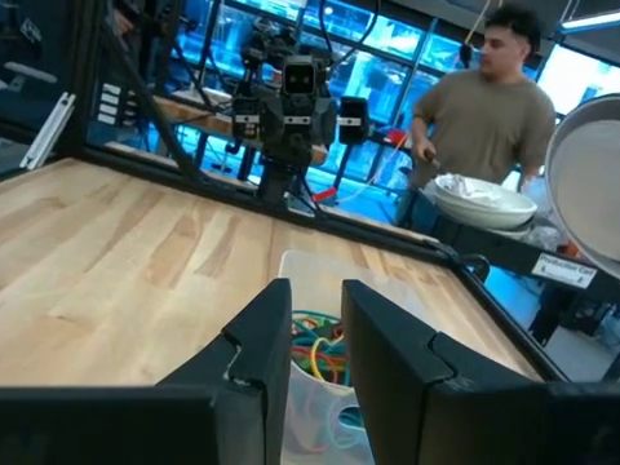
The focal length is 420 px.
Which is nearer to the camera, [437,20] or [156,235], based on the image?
[156,235]

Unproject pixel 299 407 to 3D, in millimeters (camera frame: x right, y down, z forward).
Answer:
(-8, 115, 276)

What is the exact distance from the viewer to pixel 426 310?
600 millimetres

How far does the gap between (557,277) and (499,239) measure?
0.785ft

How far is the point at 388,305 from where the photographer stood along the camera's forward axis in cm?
9.0

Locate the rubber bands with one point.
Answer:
(319, 355)

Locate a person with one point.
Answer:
(482,105)

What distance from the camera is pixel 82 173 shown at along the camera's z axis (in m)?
0.65

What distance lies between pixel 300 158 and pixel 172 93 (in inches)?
59.29

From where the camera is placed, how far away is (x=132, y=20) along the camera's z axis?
1.99m

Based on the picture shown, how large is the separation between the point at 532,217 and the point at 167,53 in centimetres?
180.7

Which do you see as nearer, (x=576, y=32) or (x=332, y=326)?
(x=332, y=326)

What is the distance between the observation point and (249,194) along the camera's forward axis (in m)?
0.77

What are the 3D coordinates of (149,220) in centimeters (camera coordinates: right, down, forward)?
(-22.6, -1.7, 57.7)

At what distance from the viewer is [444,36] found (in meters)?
3.98

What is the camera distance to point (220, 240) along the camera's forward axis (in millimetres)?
590

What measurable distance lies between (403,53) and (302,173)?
381.9cm

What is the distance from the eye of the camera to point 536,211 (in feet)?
4.65

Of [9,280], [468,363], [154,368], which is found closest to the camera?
[468,363]
